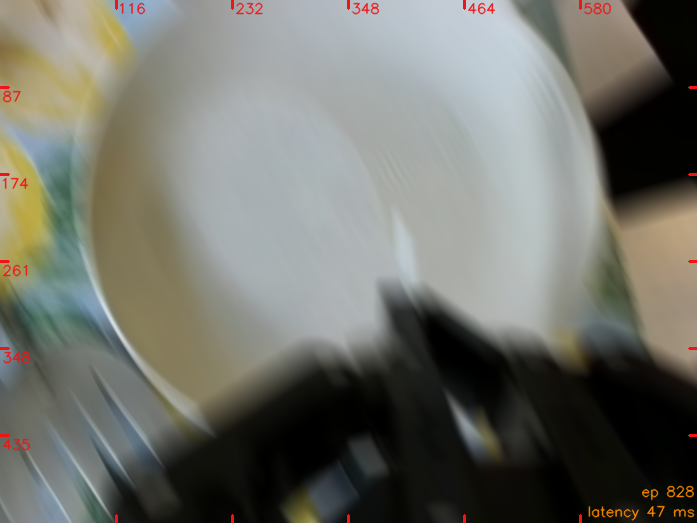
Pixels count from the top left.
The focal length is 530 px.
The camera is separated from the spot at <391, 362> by 12.5 cm.
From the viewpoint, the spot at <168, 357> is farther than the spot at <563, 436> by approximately 12.2 cm.
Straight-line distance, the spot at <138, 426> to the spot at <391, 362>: 14.1 cm.
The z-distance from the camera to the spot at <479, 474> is 9.3 cm.
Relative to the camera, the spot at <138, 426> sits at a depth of 21.7 cm.
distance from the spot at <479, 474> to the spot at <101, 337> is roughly 19.9 cm
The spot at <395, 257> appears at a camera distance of 24.7 cm.
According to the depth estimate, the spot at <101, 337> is 23.9 cm from the camera.
